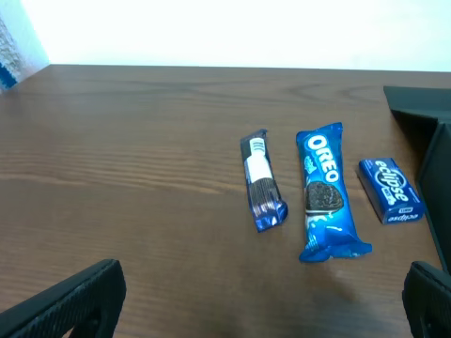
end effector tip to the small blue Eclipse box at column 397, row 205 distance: 23 cm
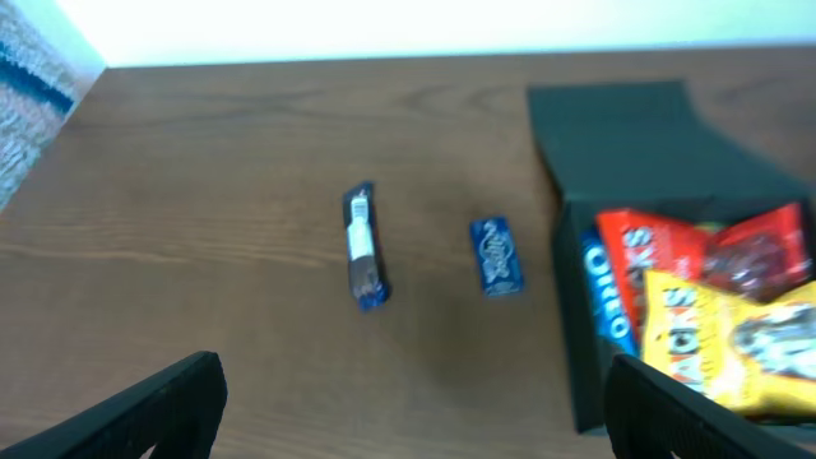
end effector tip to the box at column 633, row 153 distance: 43 cm
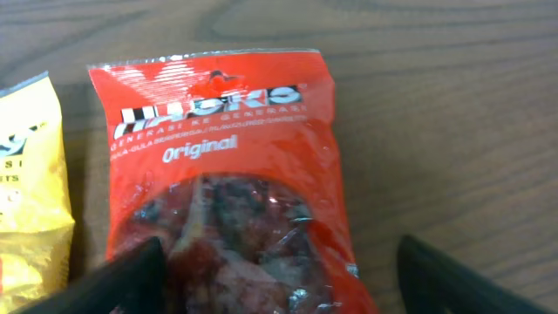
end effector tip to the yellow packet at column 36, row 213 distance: 10 cm
